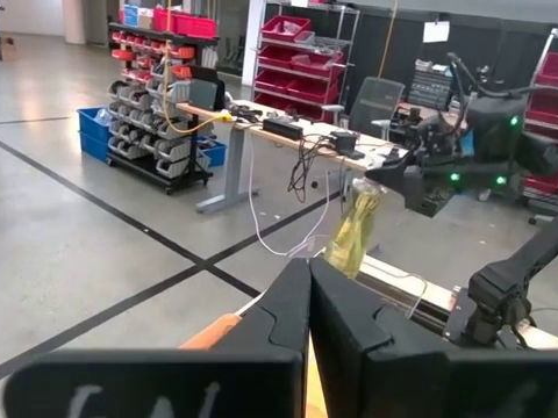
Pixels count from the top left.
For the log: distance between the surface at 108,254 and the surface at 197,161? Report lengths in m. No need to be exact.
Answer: Approx. 1.3 meters.
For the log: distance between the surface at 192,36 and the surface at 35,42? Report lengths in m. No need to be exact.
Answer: Approx. 6.1 meters.
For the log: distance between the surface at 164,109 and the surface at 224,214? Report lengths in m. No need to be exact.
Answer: Approx. 0.9 meters.
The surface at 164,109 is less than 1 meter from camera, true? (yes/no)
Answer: No.
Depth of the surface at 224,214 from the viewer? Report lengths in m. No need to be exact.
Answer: Approx. 3.0 meters.
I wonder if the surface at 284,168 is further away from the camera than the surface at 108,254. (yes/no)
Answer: Yes.
